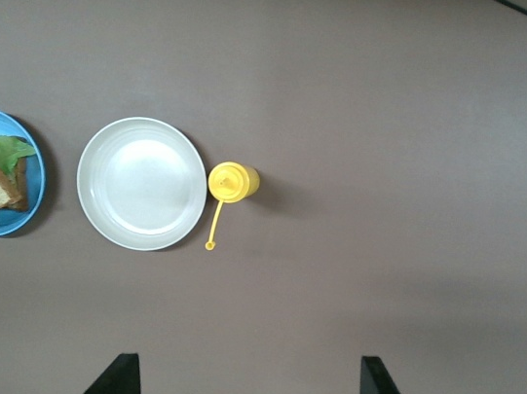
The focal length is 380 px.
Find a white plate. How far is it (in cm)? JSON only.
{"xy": [140, 174], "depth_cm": 57.7}
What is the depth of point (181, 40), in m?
0.551
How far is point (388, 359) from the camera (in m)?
0.598
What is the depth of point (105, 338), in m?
0.624
